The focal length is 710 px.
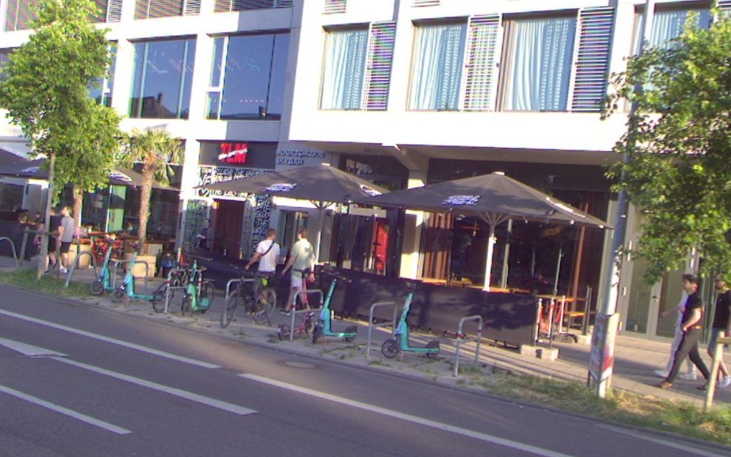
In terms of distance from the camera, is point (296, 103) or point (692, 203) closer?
point (692, 203)

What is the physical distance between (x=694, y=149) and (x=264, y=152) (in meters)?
17.0

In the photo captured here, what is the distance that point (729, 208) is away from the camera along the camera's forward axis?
28.9ft

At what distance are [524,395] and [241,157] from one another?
16.9 metres

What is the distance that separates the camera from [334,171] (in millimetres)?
18756

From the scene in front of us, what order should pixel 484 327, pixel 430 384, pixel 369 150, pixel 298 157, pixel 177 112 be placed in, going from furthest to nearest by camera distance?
pixel 177 112 → pixel 298 157 → pixel 369 150 → pixel 484 327 → pixel 430 384

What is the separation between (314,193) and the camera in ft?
55.9

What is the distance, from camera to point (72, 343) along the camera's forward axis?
30.4 feet

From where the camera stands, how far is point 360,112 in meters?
20.3

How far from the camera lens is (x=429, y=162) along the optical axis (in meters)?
21.1

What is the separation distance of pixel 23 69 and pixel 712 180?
13752 millimetres

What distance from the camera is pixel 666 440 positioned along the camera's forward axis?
27.1 feet

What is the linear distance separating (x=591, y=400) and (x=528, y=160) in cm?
1075

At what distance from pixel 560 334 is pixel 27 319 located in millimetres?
11077

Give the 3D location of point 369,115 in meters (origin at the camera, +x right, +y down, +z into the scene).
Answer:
(0.08, -3.00, 19.74)

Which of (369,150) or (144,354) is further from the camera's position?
(369,150)

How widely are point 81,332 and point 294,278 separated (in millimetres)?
6125

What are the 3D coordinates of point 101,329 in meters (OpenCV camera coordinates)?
(-4.15, 1.53, 10.97)

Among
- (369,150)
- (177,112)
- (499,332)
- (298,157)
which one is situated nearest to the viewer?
(499,332)

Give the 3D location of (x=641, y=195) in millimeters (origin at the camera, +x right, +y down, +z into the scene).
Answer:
(3666, -423, 9466)

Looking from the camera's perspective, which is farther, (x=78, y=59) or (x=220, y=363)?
(x=78, y=59)

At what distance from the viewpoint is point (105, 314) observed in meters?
13.2

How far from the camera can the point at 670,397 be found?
10.6 meters
